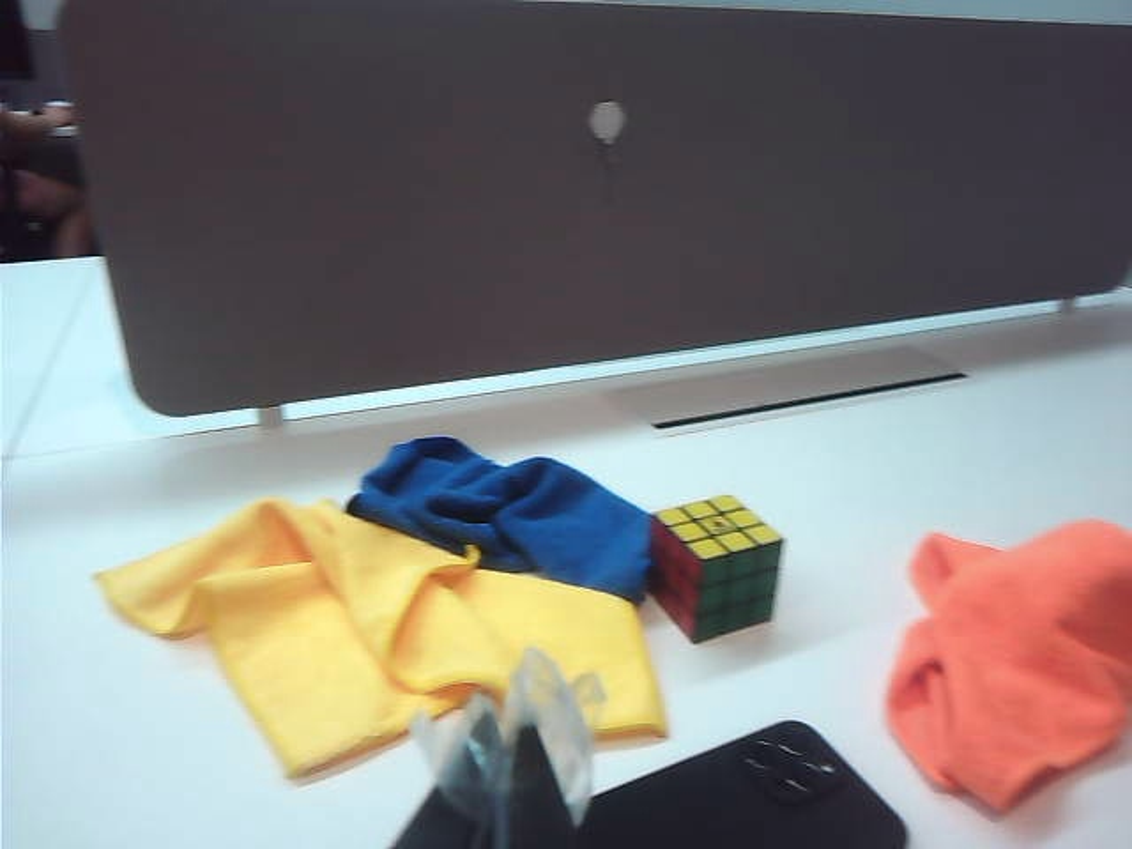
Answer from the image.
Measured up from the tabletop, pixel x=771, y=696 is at 0.000 m.
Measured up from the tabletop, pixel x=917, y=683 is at 0.017 m.
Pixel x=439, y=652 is 0.018 m above the tabletop.
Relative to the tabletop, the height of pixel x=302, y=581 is 0.016 m.
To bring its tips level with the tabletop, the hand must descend 0.235 m.
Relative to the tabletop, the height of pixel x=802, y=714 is 0.000 m.
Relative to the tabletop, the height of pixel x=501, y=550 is 0.016 m.
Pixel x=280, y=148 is 0.234 m above the tabletop.
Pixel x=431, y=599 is 0.024 m above the tabletop.
